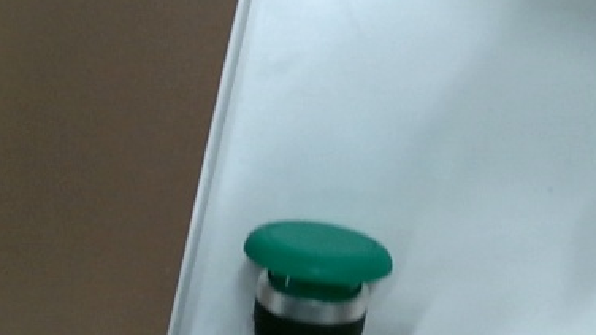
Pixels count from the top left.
depth of the green-capped button
(Unit: centimeters) Round it. Number only. Answer: 15
What length does the green-capped button have in centimeters? Round it. Number only. Answer: 4
